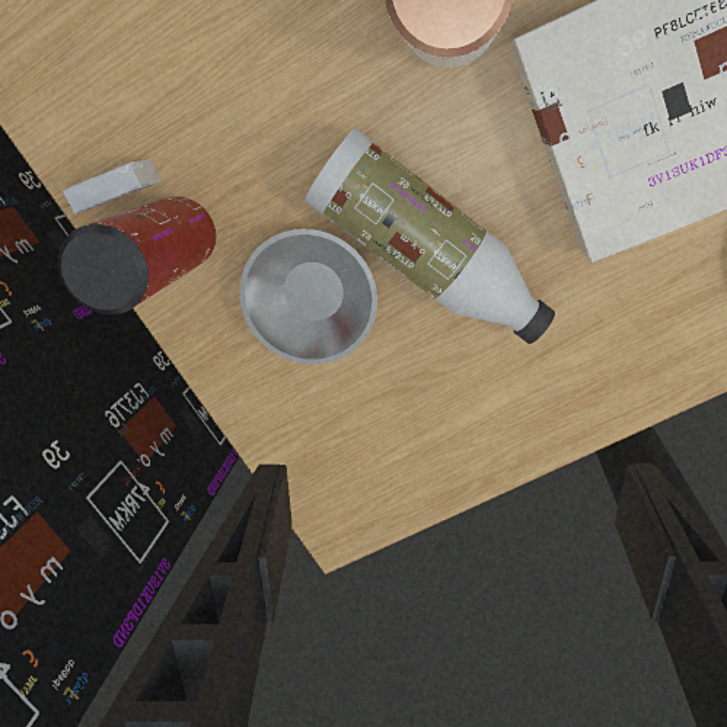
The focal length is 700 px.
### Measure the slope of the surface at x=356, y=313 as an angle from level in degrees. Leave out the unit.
41

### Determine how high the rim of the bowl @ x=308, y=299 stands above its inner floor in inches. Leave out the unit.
0.8

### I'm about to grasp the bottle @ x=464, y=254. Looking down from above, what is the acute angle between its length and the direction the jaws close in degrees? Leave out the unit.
37

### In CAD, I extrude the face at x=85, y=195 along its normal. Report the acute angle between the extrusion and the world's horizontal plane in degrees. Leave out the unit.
90

